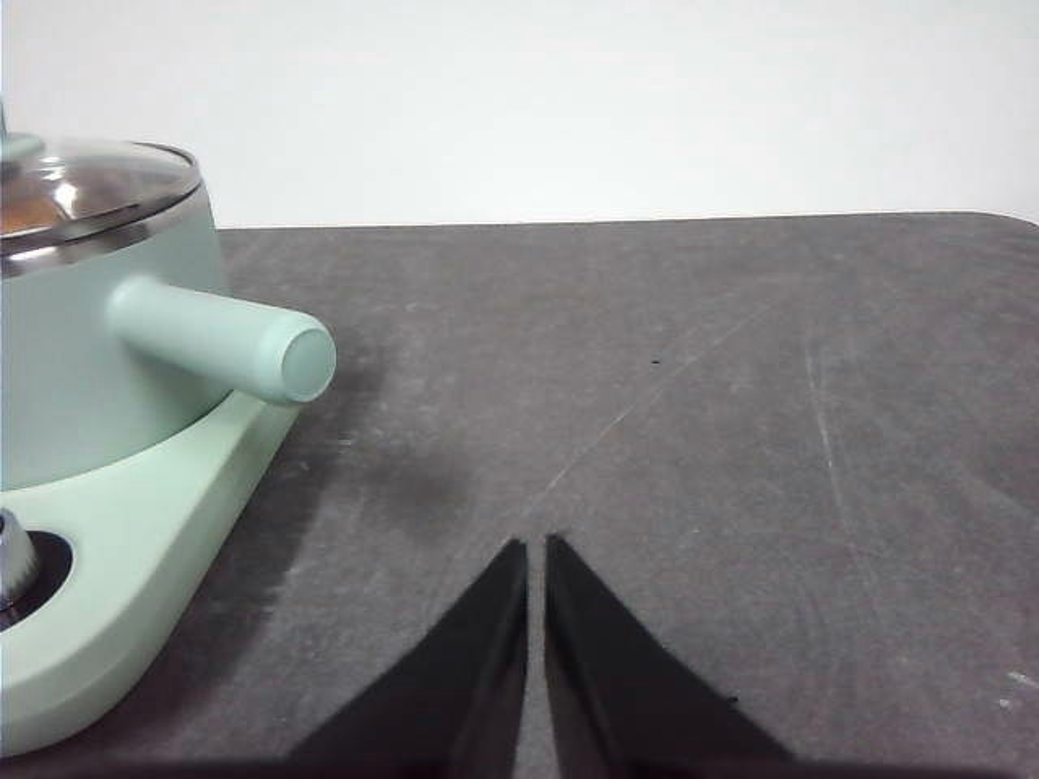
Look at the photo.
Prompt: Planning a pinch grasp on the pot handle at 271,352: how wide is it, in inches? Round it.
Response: 1 inch, roughly.

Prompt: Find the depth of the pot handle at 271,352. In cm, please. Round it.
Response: The depth is 23 centimeters.

